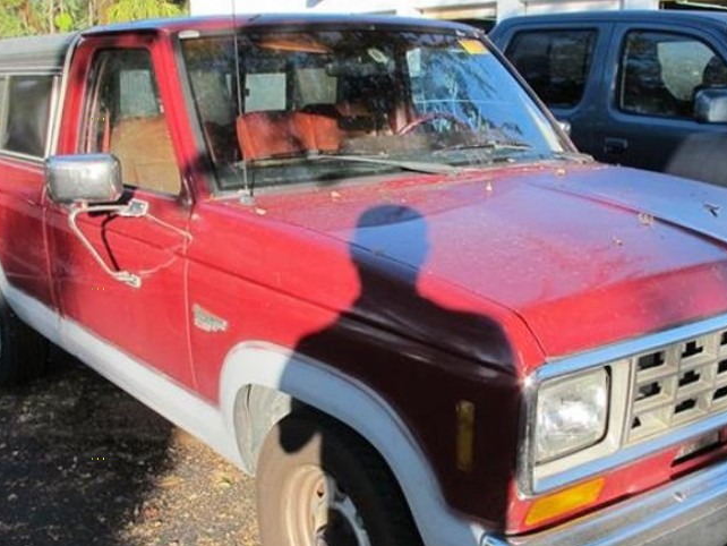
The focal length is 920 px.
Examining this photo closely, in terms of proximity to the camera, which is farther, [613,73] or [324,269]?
[613,73]

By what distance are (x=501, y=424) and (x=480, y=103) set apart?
2169 mm

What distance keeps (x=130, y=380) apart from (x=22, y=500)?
811 millimetres

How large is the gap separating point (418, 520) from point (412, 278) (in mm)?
597

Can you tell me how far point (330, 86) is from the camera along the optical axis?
3549 mm

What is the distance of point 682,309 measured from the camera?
224cm

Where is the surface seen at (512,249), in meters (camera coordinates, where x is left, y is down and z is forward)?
(-0.40, -0.06, 2.46)

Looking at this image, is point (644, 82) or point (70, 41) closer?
point (70, 41)

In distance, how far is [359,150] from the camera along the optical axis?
3.42m

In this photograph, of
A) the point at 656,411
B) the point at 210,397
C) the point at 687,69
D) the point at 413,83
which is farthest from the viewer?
the point at 687,69

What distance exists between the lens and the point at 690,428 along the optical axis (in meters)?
2.29

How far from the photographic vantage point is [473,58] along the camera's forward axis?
411 cm

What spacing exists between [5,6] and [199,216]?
56.8m

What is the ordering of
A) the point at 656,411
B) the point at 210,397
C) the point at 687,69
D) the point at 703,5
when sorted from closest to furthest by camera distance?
the point at 656,411 < the point at 210,397 < the point at 687,69 < the point at 703,5

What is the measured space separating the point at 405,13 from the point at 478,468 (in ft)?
65.5

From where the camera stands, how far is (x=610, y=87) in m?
5.84

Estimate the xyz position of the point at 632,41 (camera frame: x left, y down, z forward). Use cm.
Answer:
(-170, -147, 581)

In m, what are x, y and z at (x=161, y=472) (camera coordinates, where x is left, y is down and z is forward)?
(0.90, 0.90, 4.20)

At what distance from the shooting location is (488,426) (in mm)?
2041

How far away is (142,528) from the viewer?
12.2 feet

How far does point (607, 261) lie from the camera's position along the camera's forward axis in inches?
93.1

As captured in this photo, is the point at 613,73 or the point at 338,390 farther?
the point at 613,73

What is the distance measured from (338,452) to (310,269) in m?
0.50
